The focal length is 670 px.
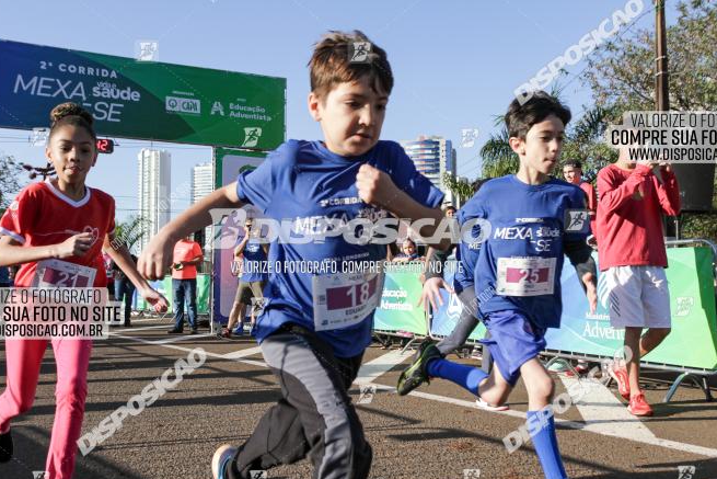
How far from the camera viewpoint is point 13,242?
3.38 m

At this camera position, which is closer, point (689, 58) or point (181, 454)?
point (181, 454)

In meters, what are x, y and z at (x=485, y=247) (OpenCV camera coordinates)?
(0.73, 0.04, 3.86)

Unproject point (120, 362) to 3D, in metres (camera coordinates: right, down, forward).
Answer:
(-3.43, 1.77, 9.64)

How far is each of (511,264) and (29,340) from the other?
8.24 feet

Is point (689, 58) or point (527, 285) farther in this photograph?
point (689, 58)

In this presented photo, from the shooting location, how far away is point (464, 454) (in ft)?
14.0

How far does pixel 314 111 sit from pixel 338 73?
23 cm

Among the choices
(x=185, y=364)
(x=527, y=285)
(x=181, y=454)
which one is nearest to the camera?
(x=527, y=285)

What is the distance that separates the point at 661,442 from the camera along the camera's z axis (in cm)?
458

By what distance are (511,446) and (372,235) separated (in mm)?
2524

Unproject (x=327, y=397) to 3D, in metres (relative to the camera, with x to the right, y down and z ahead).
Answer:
(-0.11, 0.54, 2.29)

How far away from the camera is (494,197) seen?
12.4ft

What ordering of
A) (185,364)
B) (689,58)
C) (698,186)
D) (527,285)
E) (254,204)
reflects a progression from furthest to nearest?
(689,58) → (698,186) → (185,364) → (527,285) → (254,204)

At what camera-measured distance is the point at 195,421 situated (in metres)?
5.48

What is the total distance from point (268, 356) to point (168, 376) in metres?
5.86

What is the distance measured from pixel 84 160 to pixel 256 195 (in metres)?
1.28

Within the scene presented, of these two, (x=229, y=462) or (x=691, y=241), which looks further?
(x=691, y=241)

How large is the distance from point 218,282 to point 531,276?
43.2 ft

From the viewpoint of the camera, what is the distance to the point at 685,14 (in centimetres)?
2084

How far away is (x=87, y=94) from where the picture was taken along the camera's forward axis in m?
15.6

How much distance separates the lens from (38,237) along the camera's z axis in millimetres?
3442

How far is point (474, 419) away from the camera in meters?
5.38
